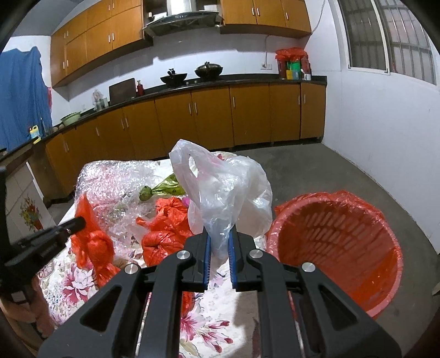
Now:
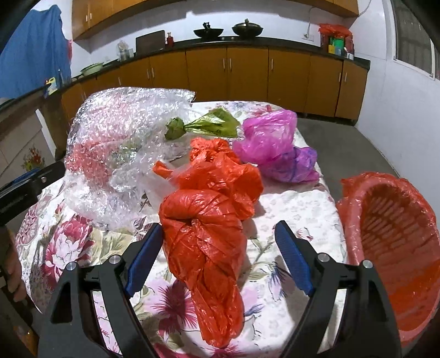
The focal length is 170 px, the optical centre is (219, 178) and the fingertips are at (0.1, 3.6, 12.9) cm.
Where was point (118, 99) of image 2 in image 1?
[105, 171]
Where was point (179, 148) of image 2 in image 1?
[149, 206]
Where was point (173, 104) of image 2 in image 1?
[142, 179]
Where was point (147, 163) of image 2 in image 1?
[132, 218]
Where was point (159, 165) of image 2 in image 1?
[138, 219]
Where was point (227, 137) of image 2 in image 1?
[179, 195]
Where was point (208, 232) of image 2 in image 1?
[165, 250]
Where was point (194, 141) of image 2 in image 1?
[157, 202]
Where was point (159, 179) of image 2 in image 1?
[139, 227]
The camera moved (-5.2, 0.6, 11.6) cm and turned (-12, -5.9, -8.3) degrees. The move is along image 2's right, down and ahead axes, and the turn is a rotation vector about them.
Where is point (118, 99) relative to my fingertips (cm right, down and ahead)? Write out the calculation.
In image 1: (105, 171)
Lens distortion: too large to triangulate
Estimated depth ≈ 20.9 cm
Right of the camera ≈ -15.9 cm
Down from the camera ≈ -12.4 cm
Offset = (right, down, depth) − fingertips = (-15.9, -12.4, 20.9) − (0.1, 3.6, 12.9) = (-16.0, -16.0, 8.0) cm
Would the fingertips close on that exact spot? no
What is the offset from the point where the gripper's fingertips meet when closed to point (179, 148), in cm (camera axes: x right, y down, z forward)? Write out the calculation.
In image 1: (149, 206)
Lens distortion: too large to triangulate
Estimated depth ≈ 18.2 cm
Right of the camera ≈ -4.5 cm
Down from the camera ≈ -3.4 cm
Offset = (right, down, depth) − fingertips = (-4.5, -3.4, 18.2) − (0.1, 3.6, 12.9) = (-4.6, -7.0, 5.3) cm
Would the fingertips close on that exact spot? no
